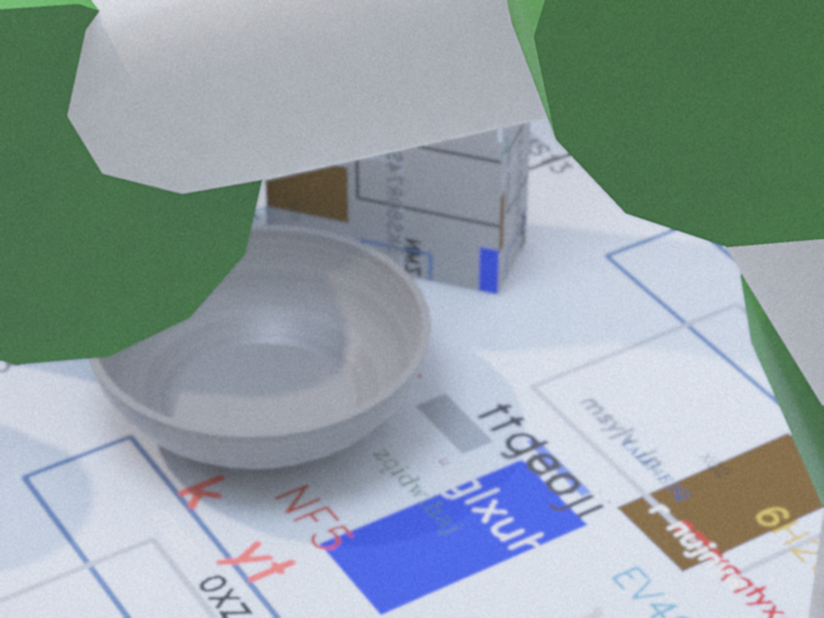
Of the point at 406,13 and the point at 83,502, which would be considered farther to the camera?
the point at 83,502

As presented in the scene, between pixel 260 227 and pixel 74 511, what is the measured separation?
12.8 centimetres

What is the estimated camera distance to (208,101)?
0.47m

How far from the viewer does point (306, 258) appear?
84.1 cm

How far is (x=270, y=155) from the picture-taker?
1.567ft

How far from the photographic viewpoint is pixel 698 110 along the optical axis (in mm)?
390

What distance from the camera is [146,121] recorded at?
0.48 m

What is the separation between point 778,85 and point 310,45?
98 millimetres

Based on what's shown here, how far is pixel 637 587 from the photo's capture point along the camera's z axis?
29.38 inches

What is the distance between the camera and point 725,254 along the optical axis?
0.89m

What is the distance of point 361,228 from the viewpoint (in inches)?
34.29

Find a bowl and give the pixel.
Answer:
(278, 355)

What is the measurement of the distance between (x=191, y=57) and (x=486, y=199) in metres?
0.39

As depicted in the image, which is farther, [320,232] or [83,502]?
[320,232]

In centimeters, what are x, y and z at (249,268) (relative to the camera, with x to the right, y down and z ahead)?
(-5.8, -1.5, 84.3)

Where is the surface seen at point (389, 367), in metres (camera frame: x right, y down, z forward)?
(-0.008, 0.020, 0.813)

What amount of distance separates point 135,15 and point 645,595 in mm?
339
